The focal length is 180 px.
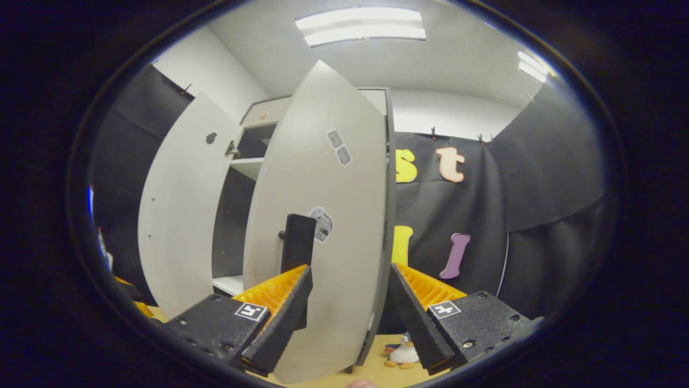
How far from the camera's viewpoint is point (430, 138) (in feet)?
3.24

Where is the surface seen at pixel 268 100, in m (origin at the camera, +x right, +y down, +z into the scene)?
(-0.286, -0.411, 0.498)

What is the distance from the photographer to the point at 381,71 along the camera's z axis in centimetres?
114.2

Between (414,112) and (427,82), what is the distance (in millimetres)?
557

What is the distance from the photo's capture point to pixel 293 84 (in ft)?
4.69

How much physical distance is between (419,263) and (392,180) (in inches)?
25.49

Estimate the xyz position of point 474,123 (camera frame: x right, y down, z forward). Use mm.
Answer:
(1022, -669, 960)

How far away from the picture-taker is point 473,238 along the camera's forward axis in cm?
73.1

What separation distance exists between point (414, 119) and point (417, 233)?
3.012ft

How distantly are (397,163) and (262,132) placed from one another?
73.1cm

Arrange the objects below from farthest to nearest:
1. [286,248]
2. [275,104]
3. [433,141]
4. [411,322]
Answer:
[433,141], [275,104], [286,248], [411,322]

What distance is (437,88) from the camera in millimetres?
1172

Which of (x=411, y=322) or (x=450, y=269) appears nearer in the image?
(x=411, y=322)

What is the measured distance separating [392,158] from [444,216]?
0.62 m

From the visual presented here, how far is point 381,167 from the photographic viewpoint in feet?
1.19

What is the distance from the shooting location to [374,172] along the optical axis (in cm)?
33.4

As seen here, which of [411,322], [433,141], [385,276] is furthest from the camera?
[433,141]

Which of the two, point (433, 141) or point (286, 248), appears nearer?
point (286, 248)

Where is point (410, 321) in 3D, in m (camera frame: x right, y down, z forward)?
(0.039, 0.083, 0.072)

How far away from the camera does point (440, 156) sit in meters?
0.91

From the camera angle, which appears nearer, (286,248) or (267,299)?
(267,299)

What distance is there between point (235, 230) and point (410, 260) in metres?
0.80

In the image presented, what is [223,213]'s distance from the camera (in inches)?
18.16
